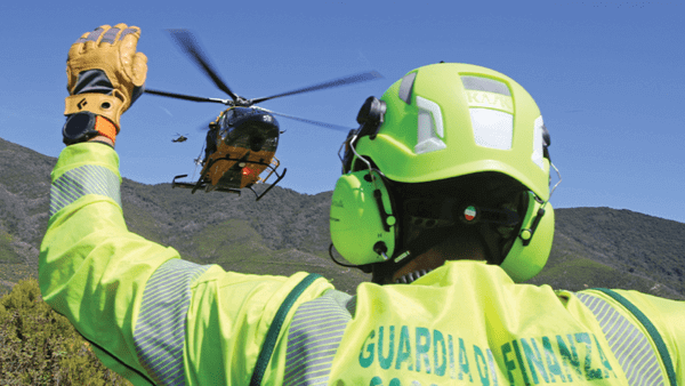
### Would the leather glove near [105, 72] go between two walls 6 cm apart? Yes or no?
No.

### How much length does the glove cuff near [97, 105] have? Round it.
About 8 cm.

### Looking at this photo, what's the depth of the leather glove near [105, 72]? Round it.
About 87 cm.

